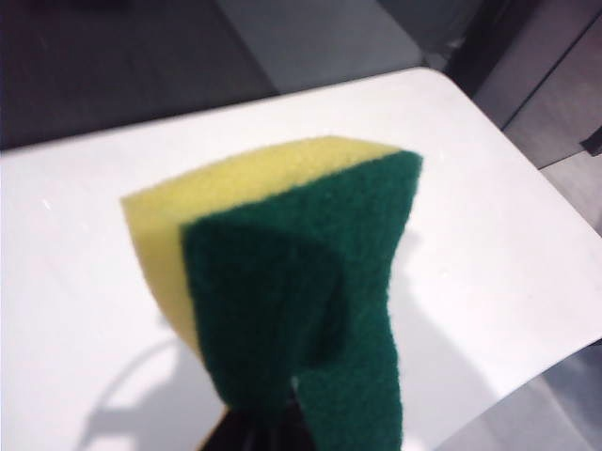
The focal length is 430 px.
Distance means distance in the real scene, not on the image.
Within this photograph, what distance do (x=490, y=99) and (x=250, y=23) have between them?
545mm

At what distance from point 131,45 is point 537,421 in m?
1.335

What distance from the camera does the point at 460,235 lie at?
1.692ft

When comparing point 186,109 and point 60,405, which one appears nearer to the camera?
point 60,405

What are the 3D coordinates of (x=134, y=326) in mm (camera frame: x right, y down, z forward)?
(-149, 86, 367)

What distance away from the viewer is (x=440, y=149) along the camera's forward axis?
591 millimetres

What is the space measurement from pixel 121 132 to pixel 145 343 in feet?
0.798

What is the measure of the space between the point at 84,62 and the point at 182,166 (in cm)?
13.2

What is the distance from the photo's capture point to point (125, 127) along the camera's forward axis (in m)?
0.481

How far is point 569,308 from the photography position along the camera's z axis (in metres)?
0.493

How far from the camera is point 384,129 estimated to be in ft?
1.926

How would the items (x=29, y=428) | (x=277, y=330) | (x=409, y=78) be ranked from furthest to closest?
(x=409, y=78) → (x=29, y=428) → (x=277, y=330)

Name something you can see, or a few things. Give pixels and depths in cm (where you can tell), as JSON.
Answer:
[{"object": "sponge", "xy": [292, 282]}, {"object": "table", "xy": [75, 282], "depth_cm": 37.4}]

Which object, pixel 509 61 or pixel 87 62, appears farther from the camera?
pixel 509 61

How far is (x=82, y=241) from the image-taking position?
0.396 m

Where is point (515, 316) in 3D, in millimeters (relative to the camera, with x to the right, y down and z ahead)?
(227, 98, 470)

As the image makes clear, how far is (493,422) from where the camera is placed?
116.4 cm

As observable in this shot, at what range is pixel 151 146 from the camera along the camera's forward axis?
1.558 feet
